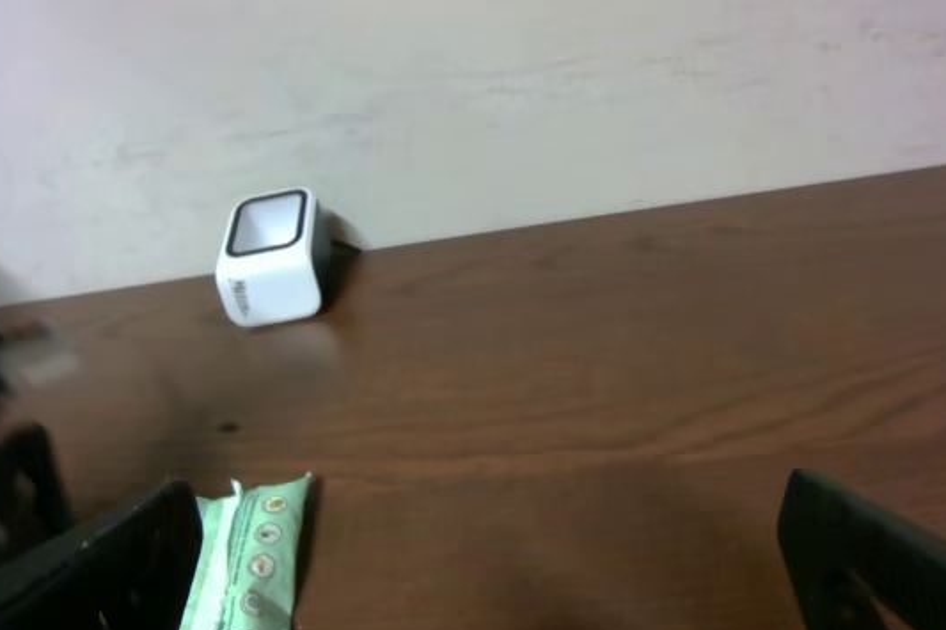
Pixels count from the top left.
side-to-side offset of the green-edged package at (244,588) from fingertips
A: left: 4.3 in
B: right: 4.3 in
A
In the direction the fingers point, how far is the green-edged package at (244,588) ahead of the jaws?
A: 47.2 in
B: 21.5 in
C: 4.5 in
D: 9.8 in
C
